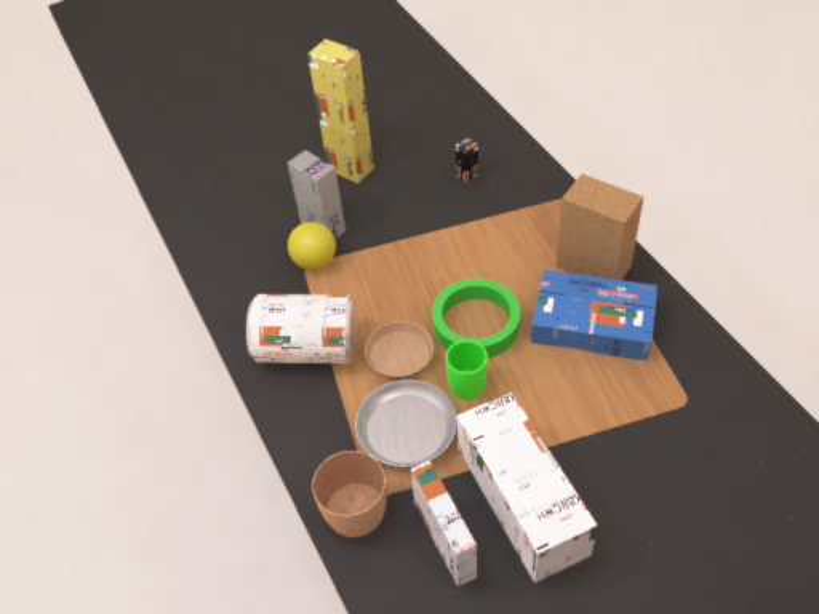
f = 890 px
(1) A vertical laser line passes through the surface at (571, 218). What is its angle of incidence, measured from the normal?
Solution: Roughly 90°.
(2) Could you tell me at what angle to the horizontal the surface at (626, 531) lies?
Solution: Roughly 0°.
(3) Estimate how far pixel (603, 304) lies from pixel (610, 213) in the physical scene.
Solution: Roughly 9.9 cm.
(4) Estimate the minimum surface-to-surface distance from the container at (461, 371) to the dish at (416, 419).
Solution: Roughly 1.1 cm.
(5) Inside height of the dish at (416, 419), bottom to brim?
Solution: Roughly 1.2 cm.
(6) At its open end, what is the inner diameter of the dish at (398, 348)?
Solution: Roughly 7.2 cm.
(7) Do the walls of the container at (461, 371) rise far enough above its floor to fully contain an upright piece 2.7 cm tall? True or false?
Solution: True.
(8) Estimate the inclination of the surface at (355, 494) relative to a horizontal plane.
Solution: Roughly 0°.
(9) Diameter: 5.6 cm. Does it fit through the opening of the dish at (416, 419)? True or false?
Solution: True.
